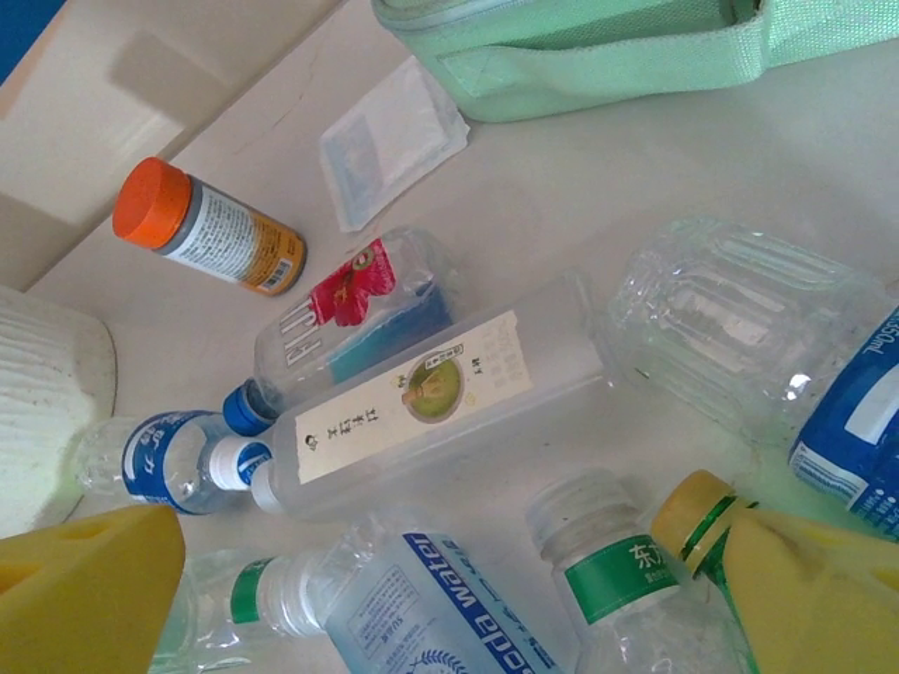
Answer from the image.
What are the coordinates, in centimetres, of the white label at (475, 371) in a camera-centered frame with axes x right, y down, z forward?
(1.1, 1.3, 21.4)
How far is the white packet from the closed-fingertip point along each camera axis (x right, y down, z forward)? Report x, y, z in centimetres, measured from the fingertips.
(-2.9, -16.7, 26.1)
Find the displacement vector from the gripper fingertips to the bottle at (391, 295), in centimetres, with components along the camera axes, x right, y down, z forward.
(-2.8, -5.3, 16.7)
